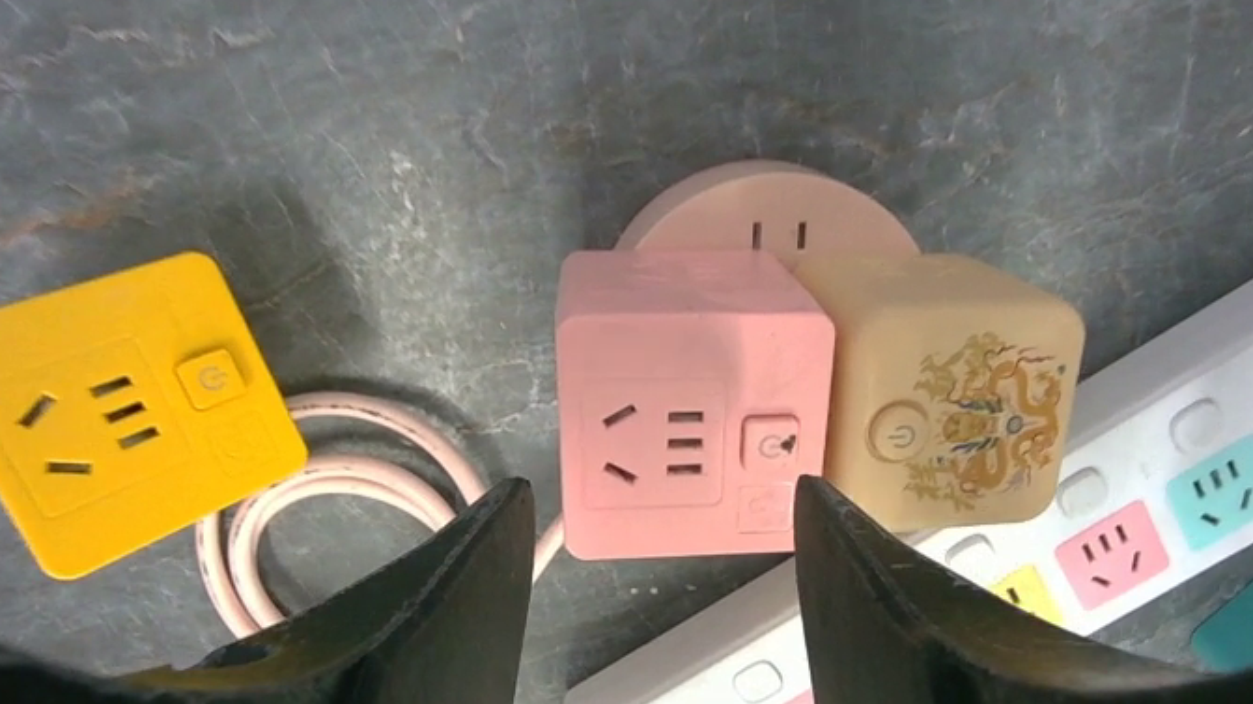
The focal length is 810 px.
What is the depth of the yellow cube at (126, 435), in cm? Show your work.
True size ≈ 5.8 cm
Opposite edges: (57, 292), (173, 531)
Size in the image = √((173 - 57)² + (531 - 292)²) = 266 px
Depth = focal length × true size / size in the image = 810 × 5.8 / 266 = 17.7 cm
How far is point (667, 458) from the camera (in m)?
0.177
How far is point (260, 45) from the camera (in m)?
0.216
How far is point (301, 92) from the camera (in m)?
0.221
